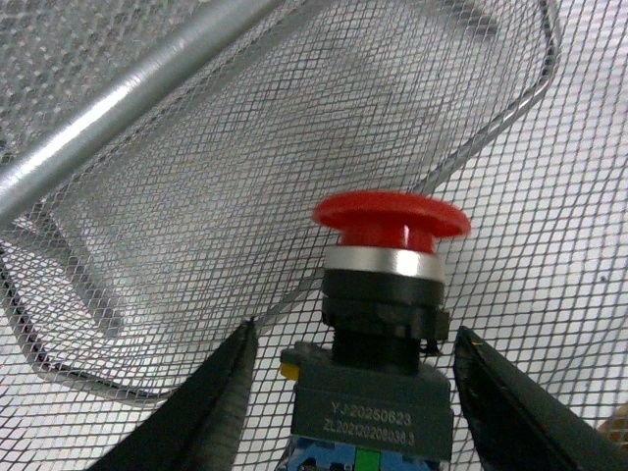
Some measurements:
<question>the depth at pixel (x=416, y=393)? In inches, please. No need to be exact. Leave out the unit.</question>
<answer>3</answer>
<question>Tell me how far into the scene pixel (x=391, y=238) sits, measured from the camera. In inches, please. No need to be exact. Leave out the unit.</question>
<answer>4</answer>
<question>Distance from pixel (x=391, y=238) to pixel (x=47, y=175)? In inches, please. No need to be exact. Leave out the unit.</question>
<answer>3</answer>
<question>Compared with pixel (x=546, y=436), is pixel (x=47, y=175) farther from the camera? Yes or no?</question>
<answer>Yes</answer>
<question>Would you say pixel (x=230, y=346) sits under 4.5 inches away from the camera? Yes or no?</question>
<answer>Yes</answer>
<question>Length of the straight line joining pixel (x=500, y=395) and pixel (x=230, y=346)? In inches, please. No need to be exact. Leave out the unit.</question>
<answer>2</answer>
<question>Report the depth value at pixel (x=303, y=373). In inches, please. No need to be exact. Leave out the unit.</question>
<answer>4</answer>
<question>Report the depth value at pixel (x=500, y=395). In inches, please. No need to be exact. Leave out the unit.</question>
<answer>3</answer>
